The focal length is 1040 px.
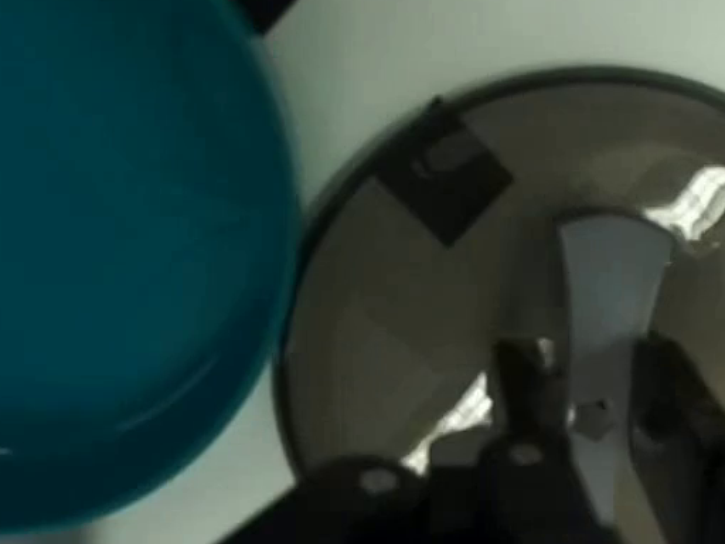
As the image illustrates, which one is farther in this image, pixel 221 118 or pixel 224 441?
pixel 224 441

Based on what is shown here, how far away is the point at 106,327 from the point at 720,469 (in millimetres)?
112

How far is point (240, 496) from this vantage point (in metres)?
0.206

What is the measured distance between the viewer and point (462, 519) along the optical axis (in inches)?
4.81

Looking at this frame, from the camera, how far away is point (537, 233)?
18.2 centimetres

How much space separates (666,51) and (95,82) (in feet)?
0.321

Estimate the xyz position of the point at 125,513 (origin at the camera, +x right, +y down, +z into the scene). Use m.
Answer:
(-0.047, 0.048, 0.208)

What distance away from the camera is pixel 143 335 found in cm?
19.2

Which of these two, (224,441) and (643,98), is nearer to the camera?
(643,98)

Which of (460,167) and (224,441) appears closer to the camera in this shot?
(460,167)

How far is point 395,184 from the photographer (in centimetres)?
18.2

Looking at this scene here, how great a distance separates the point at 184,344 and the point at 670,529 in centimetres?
9.1

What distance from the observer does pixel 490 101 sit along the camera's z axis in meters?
0.179

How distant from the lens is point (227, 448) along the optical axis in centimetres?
20.2

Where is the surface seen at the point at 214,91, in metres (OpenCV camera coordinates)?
(-0.025, -0.031, 0.178)

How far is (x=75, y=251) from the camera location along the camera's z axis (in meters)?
0.188

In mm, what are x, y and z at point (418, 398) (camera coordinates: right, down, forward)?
(10, 24, 193)

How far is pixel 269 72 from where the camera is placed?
0.580 feet

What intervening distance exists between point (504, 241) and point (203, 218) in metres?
0.053

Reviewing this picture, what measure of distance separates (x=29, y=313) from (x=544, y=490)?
112 millimetres
